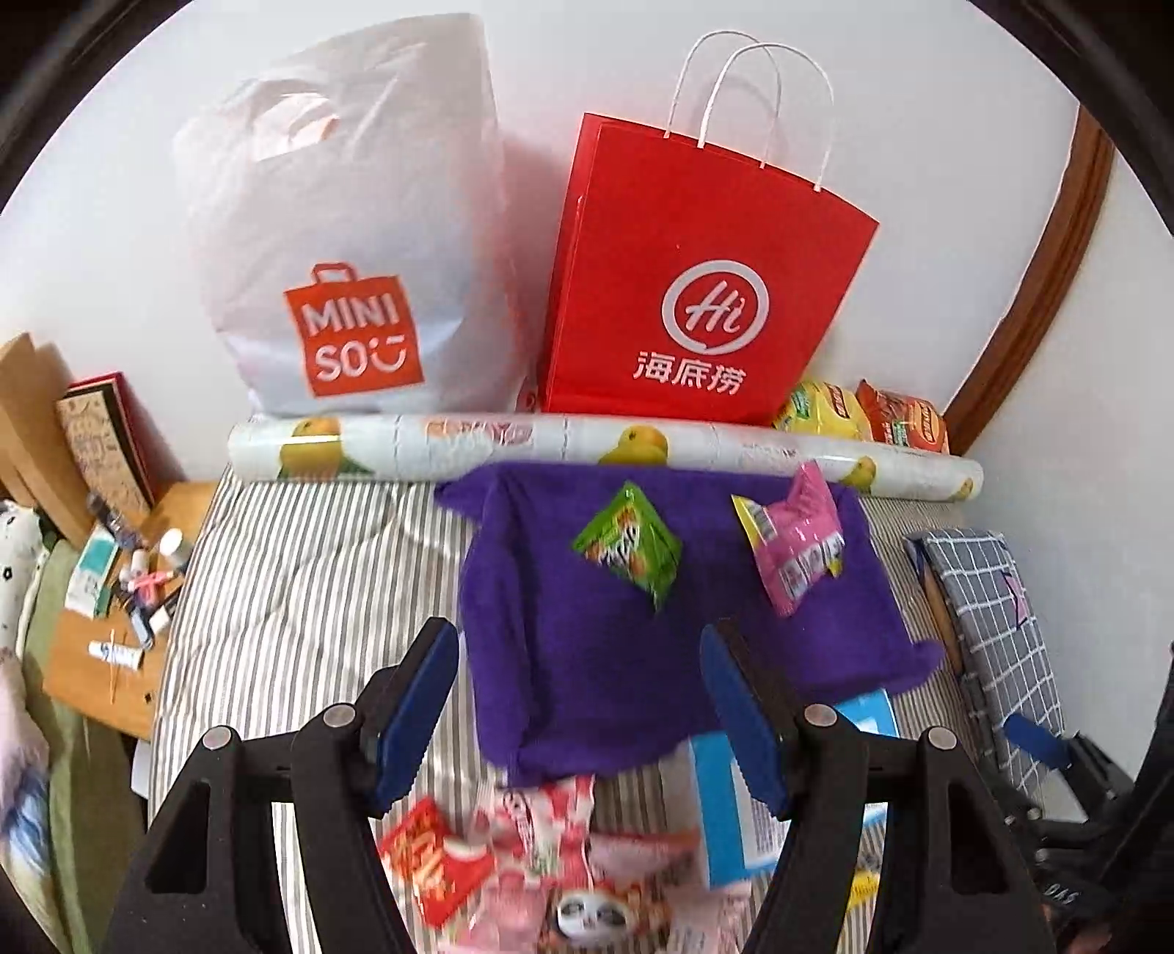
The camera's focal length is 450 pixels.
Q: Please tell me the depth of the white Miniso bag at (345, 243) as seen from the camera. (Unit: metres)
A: 0.201 m
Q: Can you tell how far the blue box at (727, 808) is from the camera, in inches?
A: 7.2 in
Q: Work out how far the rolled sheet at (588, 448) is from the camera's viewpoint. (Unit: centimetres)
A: 33.0 cm
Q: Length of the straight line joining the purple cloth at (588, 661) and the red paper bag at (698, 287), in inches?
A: 10.5 in
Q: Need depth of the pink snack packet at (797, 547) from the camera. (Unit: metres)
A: 0.318 m
